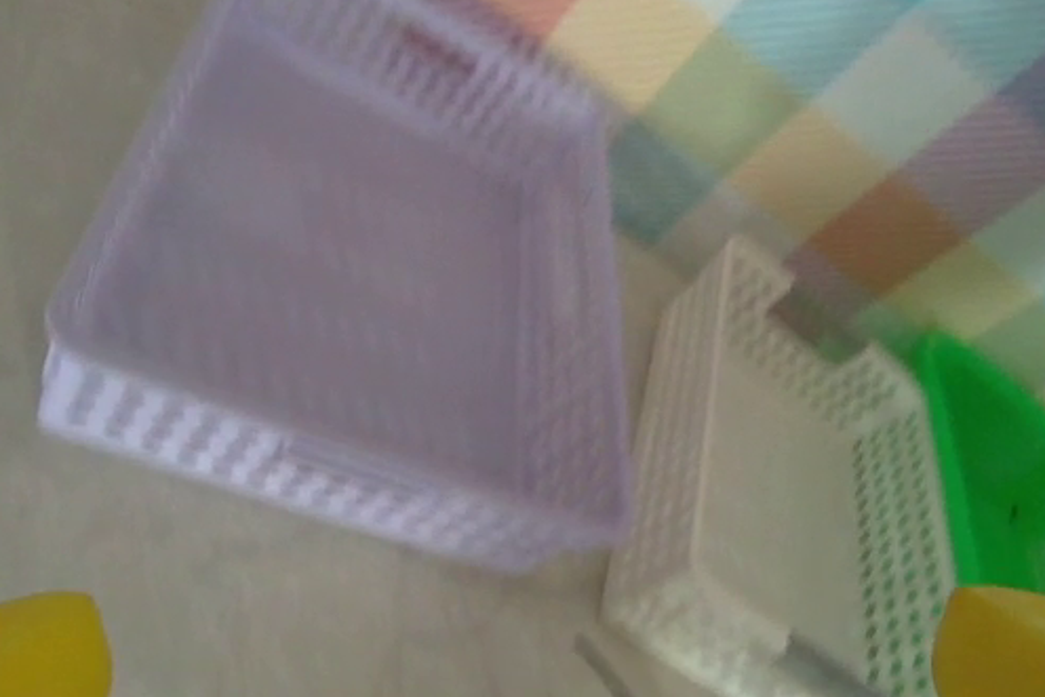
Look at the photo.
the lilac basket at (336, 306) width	25.4cm
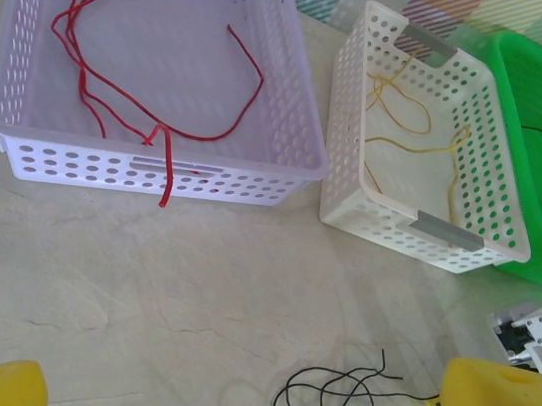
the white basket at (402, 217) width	21.6cm
